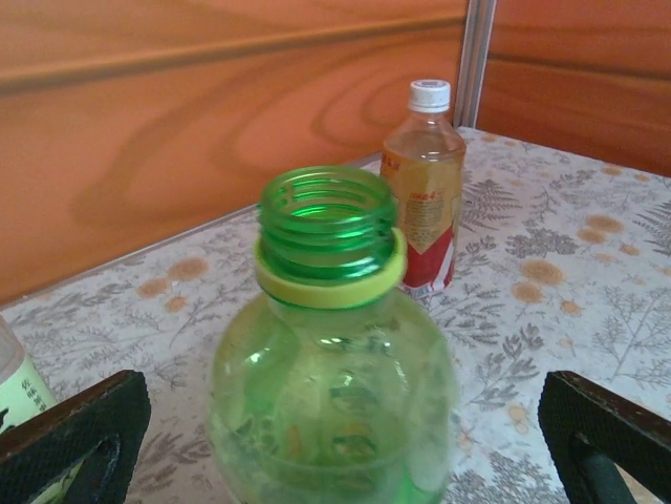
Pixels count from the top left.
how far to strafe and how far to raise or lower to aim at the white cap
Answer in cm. 6.3 right / 4.3 up
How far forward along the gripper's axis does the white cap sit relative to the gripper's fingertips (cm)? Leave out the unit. 24.2
